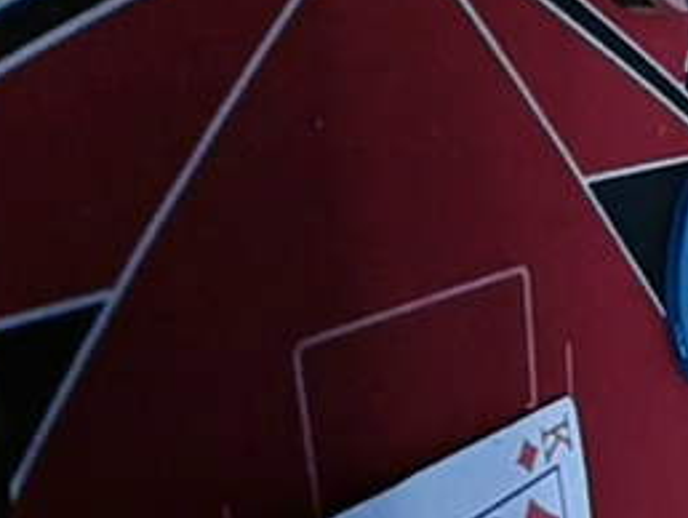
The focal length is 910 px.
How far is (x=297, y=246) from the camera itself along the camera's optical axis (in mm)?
99

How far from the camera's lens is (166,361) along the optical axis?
0.087m

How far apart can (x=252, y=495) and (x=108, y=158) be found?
3.9 centimetres

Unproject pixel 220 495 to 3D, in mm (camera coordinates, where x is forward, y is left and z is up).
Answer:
(92, 13, -24)

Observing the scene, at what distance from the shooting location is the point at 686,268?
0.531ft

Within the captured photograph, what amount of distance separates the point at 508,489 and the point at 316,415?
0.039 m

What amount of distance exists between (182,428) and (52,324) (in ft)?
0.060

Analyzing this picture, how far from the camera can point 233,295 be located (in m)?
0.093

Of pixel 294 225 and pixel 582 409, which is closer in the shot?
pixel 294 225

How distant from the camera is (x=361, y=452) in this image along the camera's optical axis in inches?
4.21

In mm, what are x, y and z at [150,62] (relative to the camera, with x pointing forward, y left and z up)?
(85, 19, 19)

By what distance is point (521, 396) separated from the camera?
131 mm

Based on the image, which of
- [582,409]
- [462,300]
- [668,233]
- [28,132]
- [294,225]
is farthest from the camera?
[668,233]

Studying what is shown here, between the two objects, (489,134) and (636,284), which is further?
(636,284)

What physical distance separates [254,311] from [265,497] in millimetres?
21

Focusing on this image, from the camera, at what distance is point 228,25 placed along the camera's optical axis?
9.1 centimetres

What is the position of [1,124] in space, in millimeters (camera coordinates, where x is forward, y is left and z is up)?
(74, 30, 12)

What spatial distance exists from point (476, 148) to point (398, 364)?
0.031 m

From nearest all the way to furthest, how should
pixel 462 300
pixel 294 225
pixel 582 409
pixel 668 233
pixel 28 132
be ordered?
pixel 28 132, pixel 294 225, pixel 462 300, pixel 582 409, pixel 668 233

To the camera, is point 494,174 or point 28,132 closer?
point 28,132

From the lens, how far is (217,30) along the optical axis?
90mm

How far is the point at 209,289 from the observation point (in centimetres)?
9.1
